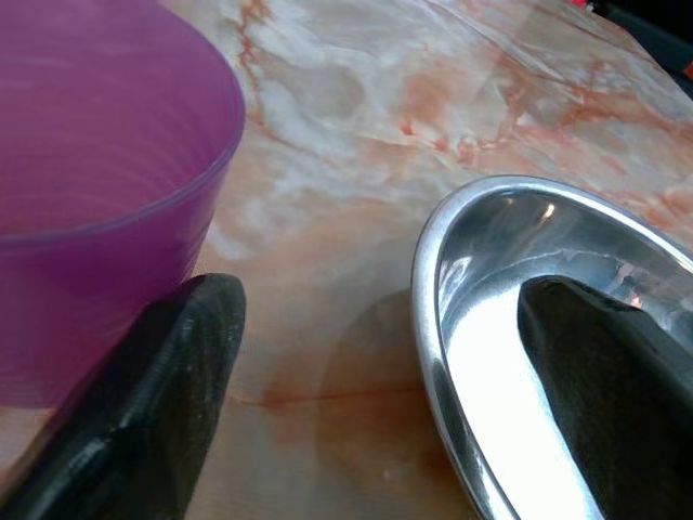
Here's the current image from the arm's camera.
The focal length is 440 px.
the spot at pixel [640, 270] distance to camera (inches) = 7.6
depth to the spot at pixel [456, 397] (inches) = 4.3
point-to-point distance the spot at pixel [653, 143]–the spot at pixel [560, 241] (inches) = 12.5
the spot at pixel [459, 16] range from camera (inches) = 17.4
the spot at pixel [653, 143] minus the spot at pixel [560, 241] depth (inches) = 8.9
